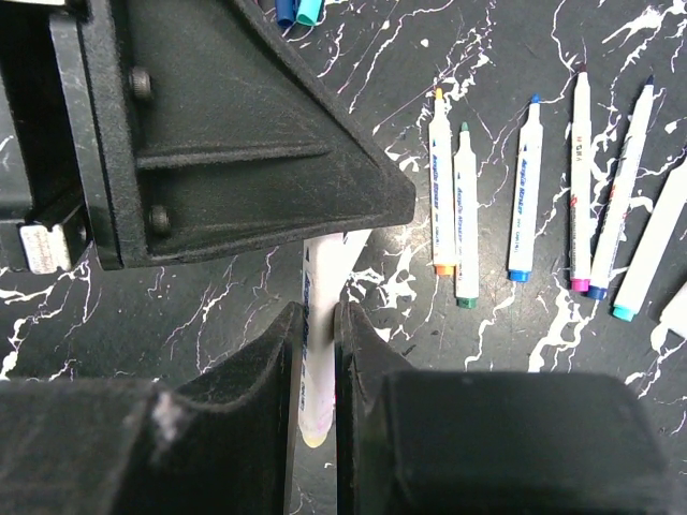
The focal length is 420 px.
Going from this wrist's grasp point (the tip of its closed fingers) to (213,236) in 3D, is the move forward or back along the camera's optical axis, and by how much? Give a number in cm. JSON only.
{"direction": "back", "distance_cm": 4.3}

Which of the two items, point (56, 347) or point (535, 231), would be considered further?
point (56, 347)

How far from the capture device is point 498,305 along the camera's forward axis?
258 millimetres

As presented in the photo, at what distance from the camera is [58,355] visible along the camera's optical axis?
281mm

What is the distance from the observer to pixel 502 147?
0.841 feet

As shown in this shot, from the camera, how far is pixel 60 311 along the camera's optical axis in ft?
0.920

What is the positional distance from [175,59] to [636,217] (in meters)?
0.266

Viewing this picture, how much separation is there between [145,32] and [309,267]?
76 millimetres

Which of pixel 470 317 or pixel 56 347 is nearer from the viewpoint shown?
pixel 470 317

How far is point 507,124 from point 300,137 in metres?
0.191

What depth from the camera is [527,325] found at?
25.7 centimetres

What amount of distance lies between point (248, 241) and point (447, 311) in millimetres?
180

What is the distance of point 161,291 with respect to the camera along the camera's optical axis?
0.901 feet

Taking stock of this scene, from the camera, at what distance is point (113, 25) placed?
7.4 centimetres

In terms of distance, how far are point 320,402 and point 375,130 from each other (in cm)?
17.4

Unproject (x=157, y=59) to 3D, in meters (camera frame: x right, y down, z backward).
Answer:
(-0.041, -0.044, -0.091)

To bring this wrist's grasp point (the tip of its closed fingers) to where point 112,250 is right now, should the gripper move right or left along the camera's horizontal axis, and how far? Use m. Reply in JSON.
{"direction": "left", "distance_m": 0.041}

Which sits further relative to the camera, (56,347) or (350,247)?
(56,347)

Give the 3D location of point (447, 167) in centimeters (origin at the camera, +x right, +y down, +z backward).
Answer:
(6.1, -5.5, -24.9)

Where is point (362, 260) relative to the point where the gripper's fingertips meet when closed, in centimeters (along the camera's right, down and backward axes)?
(1.9, -1.8, -11.4)

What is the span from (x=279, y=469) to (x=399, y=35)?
260 millimetres

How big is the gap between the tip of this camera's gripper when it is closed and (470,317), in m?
0.140

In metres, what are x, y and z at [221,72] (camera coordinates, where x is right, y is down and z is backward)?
(-0.028, -0.043, -0.096)

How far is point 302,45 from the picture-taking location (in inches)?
10.44

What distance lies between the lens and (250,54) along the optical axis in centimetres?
9.7
